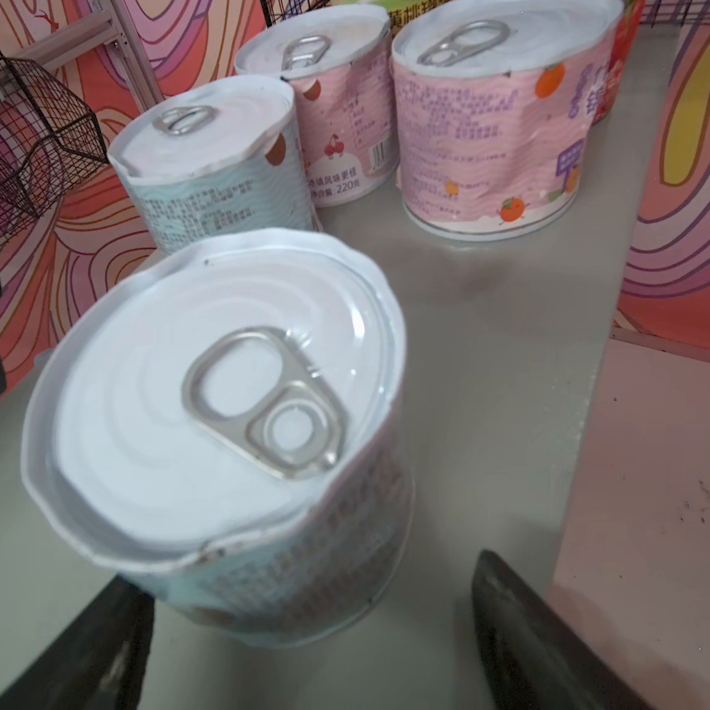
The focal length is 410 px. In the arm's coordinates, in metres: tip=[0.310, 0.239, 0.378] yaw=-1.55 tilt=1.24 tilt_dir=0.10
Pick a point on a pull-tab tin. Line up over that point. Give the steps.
Pull-tab tin: pixel (291, 459)
Spot straight below the gripper: (302, 575)
Offset right in the image ~ 0.008 m, after correcting for the viewing angle (in raw pixels, the point is left of the landing spot)
Offset up in the image ~ 0.004 m
Image right, in the arm's axes = (cos(yaw), sin(yaw)) = (cos(-1.55), sin(-1.55)) = (0.021, -1.000)
Image up, in the arm's axes = (-sin(yaw), cos(yaw)) = (1.000, 0.021)
Move = offset right * image right + offset up * image up = 0.008 * (0.021, -1.000) + 0.004 * (1.000, 0.021) = (0.004, -0.008) m
Target = tip + move = (0.310, 0.239) + (0.004, -0.008) = (0.314, 0.231) m
Length of the move = sqrt(0.004**2 + (-0.008)**2) = 0.009 m
Lined up already (within 0.02 m)? 0.009 < 0.02, so yes
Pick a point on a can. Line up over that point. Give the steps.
Can: pixel (500, 61)
Spot straight below the gripper: (302, 575)
Offset right in the image ~ 0.078 m
Offset up in the image ~ 0.126 m
Image right, in the arm's axes = (cos(yaw), sin(yaw)) = (cos(-1.55), sin(-1.55)) = (0.021, -1.000)
Image up, in the arm's axes = (-sin(yaw), cos(yaw)) = (1.000, 0.021)
Move = offset right * image right + offset up * image up = 0.078 * (0.021, -1.000) + 0.126 * (1.000, 0.021) = (0.128, -0.075) m
Target = tip + move = (0.310, 0.239) + (0.128, -0.075) = (0.438, 0.164) m
Length of the move = sqrt(0.128**2 + (-0.075)**2) = 0.148 m
Lined up already (within 0.02 m)? 0.148 >= 0.02, so no
